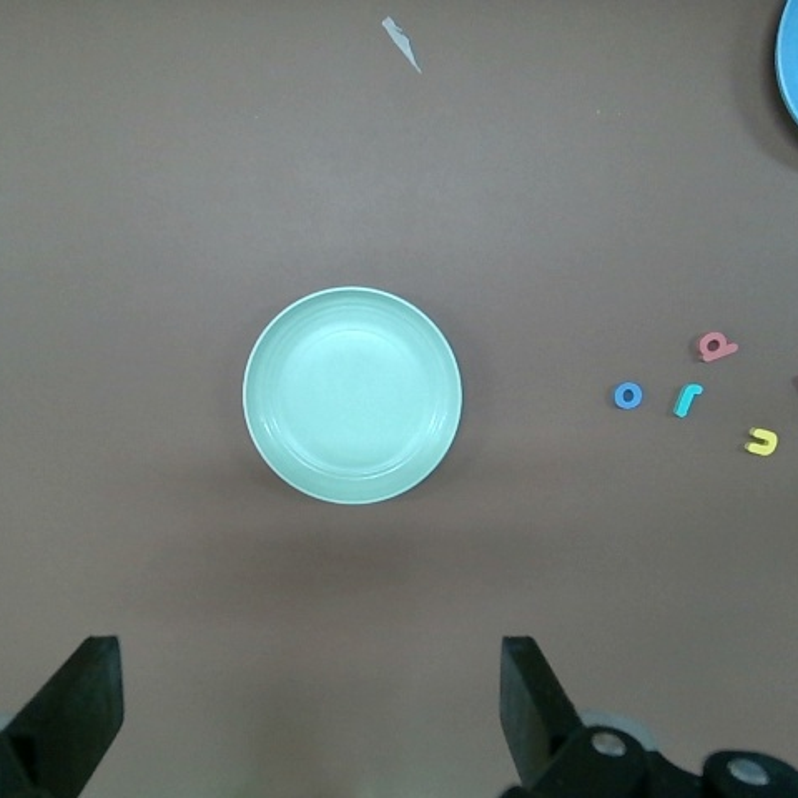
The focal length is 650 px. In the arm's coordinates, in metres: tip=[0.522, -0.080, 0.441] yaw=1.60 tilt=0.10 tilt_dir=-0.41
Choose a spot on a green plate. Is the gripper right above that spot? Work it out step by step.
Green plate: pixel (351, 386)
Going straight down, the gripper lands at: (363, 388)
Error right in the picture ≈ -0.011 m
Error up in the picture ≈ 0.002 m
Picture right, in the arm's axes = (cos(yaw), sin(yaw)) = (cos(1.60), sin(1.60)) = (-0.029, 1.000)
Picture up, in the arm's axes = (-sin(yaw), cos(yaw)) = (-1.000, -0.029)
Move = error right × picture right + error up × picture up = -0.011 × (-0.029, 1.000) + 0.002 × (-1.000, -0.029) = (-0.002, -0.011) m
Goal = tip + move = (0.522, -0.080) + (-0.002, -0.011) = (0.520, -0.091) m
Distance to move = √((-0.002)² + (-0.011)²) = 0.011 m
Lined up (within 0.02 m)? 0.011 < 0.02, so yes
